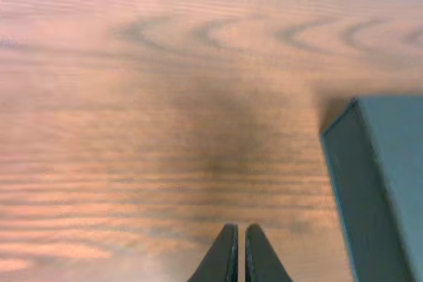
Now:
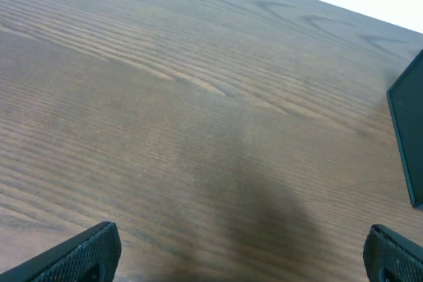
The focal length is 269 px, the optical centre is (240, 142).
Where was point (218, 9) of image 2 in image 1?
[69, 74]
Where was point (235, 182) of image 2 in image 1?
out of view
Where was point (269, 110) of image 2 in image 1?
[175, 250]
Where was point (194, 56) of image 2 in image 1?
[53, 198]
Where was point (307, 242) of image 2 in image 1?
out of view
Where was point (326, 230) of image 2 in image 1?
out of view
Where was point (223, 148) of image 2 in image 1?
out of view
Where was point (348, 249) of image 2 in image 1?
out of view
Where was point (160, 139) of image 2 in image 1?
out of view
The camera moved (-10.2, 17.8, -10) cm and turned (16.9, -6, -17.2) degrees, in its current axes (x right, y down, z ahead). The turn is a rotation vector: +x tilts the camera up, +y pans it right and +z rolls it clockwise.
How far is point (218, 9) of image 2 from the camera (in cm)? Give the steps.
Same point in image 1: (69, 74)
Lens distortion: small
Corrected for the turn = (69, 74) rotated by (-16.9, 6, 17.2) degrees = (127, 117)
Disparity in y = 117 - 9 = 108 px
Pixels from centre = 117 - 142 = -25 px
Depth = (focal length · move down - pixels from centre · move ahead) / disparity = (269 · 17.8 - (-25) · (-10)) / 108 = (4788.2 - 250) / 108 = 4538.2 / 108 = 42.0 cm
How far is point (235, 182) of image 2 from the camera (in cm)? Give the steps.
Same point in image 1: out of view, so can't triangulate
Estimated depth ≈ 23.9 cm
